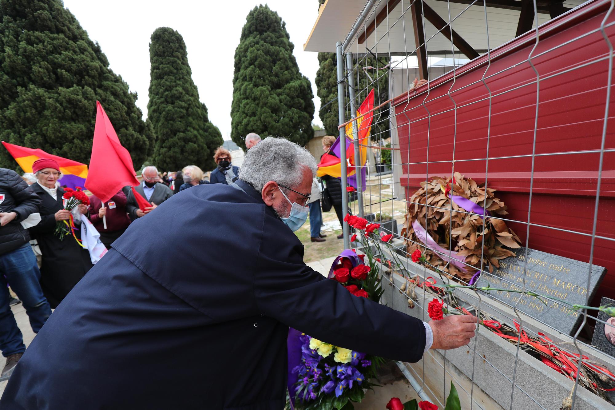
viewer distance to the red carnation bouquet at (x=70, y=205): 8.2 feet
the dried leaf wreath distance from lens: 5.2 feet
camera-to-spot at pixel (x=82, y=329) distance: 3.3 feet
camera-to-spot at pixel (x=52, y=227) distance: 7.6 feet
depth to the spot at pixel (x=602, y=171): 4.2 feet
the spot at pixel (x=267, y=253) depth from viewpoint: 3.3 feet
